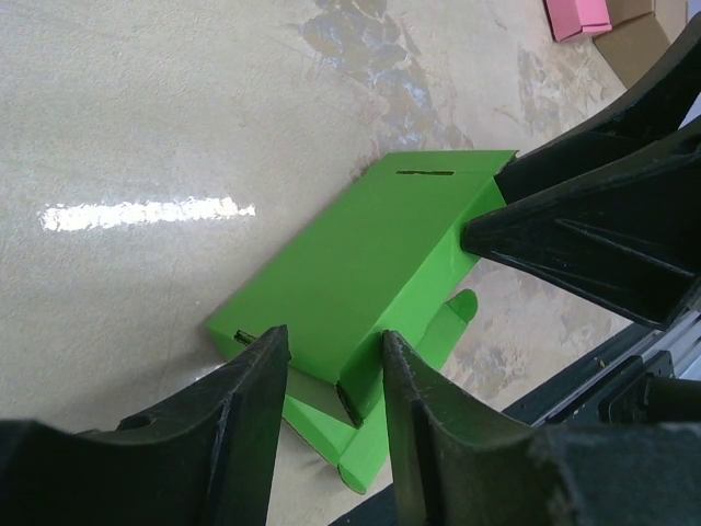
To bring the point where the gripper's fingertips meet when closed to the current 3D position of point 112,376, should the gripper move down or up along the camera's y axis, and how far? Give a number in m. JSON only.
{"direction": "down", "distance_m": 0.019}

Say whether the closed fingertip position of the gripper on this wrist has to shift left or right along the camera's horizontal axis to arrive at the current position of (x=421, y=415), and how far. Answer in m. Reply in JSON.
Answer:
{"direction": "right", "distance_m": 0.020}

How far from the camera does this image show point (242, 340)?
0.167 metres

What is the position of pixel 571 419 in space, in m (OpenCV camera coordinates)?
(0.197, 0.140, 0.389)

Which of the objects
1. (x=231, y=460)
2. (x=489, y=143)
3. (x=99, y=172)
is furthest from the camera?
(x=489, y=143)

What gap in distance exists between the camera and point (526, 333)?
1.173 ft

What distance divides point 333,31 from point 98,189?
0.161 meters

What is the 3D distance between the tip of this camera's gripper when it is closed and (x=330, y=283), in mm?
31

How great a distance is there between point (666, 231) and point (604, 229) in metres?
0.019

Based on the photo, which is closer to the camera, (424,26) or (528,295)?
(424,26)

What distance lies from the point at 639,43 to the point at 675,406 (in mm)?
397

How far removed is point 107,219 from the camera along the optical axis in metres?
0.170

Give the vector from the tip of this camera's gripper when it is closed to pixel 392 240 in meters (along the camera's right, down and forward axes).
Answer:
(0.023, -0.035, 0.034)

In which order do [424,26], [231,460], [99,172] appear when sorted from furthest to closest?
[424,26]
[99,172]
[231,460]

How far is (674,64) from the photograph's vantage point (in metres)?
0.170

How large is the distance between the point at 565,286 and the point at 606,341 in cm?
35.0

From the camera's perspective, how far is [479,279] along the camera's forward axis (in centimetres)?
32.1

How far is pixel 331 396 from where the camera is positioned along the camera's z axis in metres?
0.138

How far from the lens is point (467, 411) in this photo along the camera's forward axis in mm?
78

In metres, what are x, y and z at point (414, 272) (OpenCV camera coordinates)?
(0.021, 0.002, 0.160)

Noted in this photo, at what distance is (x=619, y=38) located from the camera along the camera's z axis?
472 mm

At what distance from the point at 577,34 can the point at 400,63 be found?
0.246 m

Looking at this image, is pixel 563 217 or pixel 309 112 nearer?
pixel 563 217

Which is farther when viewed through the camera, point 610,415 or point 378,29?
point 610,415

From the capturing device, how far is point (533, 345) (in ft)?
1.193

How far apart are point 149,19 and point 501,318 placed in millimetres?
294

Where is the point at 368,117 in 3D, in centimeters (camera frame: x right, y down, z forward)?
(0.7, -9.1, 26.2)
